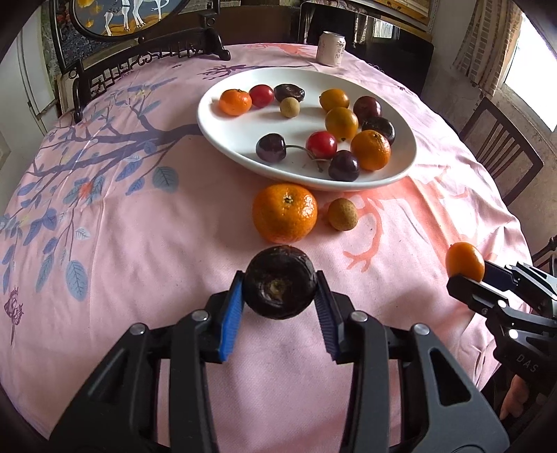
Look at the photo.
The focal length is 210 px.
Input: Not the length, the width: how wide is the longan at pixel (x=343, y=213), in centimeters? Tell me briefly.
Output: Width-wise, the longan at pixel (x=343, y=213) comes in at 2.7 cm.
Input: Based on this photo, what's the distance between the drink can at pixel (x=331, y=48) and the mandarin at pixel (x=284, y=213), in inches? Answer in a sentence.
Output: The drink can at pixel (x=331, y=48) and the mandarin at pixel (x=284, y=213) are 19.1 in apart.
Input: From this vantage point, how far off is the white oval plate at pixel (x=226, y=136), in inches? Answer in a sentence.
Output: The white oval plate at pixel (x=226, y=136) appears at a camera distance of 7.9 in.
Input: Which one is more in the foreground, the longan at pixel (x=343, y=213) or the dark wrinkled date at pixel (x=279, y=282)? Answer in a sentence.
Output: Of the two, the longan at pixel (x=343, y=213) and the dark wrinkled date at pixel (x=279, y=282), the one nearest the camera is the dark wrinkled date.
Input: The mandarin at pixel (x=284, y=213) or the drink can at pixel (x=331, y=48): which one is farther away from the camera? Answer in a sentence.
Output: Of the pair the mandarin at pixel (x=284, y=213) and the drink can at pixel (x=331, y=48), the one farther out is the drink can.
